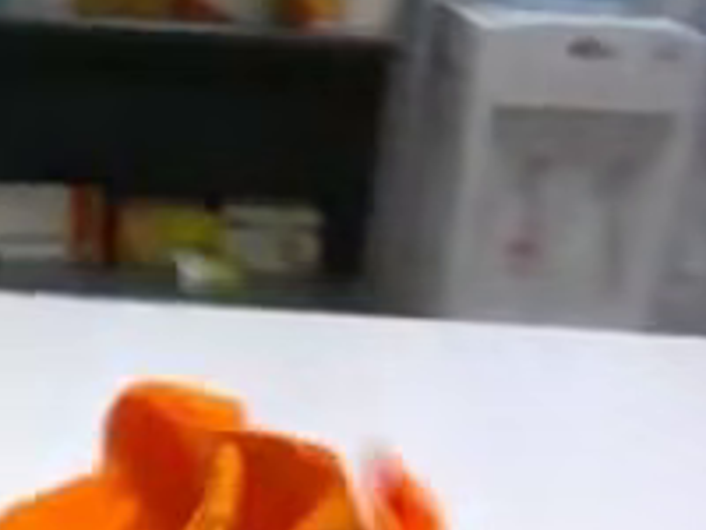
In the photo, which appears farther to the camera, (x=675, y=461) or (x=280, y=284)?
(x=280, y=284)

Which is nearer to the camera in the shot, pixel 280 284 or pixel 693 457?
pixel 693 457

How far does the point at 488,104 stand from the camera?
5.109 ft

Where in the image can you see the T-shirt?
(220, 528)

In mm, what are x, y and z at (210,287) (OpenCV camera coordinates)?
(-213, 34, 1695)

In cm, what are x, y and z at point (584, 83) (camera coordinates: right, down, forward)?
(28.4, -22.7, 156.3)

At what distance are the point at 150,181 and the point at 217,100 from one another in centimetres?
17.0

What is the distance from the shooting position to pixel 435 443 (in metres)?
0.558

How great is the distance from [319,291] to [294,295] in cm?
4.7

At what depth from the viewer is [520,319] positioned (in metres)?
1.682

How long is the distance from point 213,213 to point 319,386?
1261 millimetres

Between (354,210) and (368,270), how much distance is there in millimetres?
104

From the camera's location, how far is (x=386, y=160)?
6.143 ft

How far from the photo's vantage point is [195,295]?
1680 mm

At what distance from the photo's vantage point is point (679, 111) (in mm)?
1604

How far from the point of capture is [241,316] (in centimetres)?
69.3

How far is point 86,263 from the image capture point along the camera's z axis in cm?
180.2
